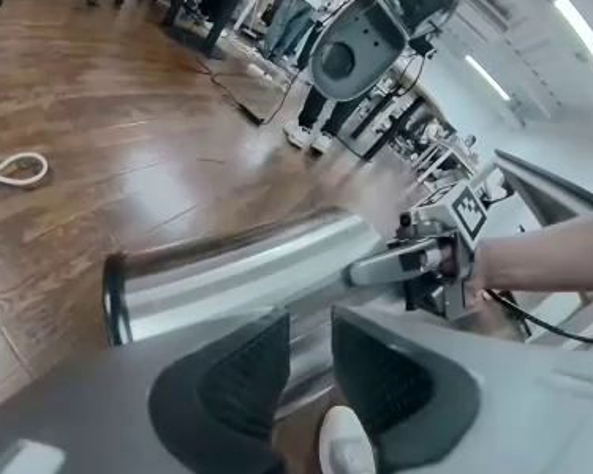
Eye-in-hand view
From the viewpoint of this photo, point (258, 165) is 30.7 in away.
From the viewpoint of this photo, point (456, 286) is 9.3 in away.
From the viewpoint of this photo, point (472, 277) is 9.2 in away.
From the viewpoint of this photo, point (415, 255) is 8.1 in away.
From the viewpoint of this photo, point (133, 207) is 16.5 in away.
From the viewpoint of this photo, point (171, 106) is 26.2 in away.
